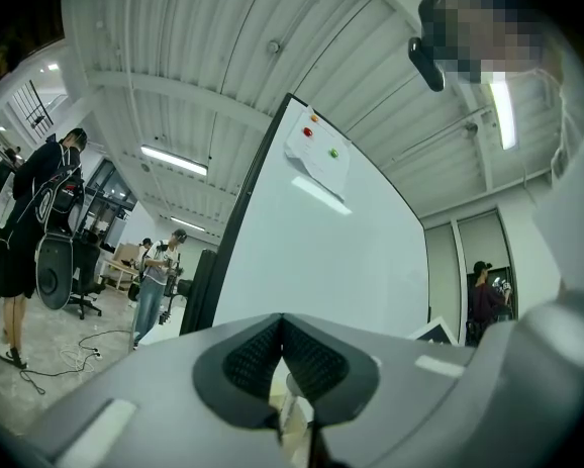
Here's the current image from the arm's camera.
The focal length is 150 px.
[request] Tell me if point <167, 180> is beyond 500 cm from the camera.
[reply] no
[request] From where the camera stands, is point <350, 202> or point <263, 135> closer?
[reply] point <350, 202>
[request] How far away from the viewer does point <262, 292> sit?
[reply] roughly 22 cm
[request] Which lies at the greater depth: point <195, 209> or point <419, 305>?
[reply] point <195, 209>
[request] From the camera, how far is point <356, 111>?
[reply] roughly 123 cm
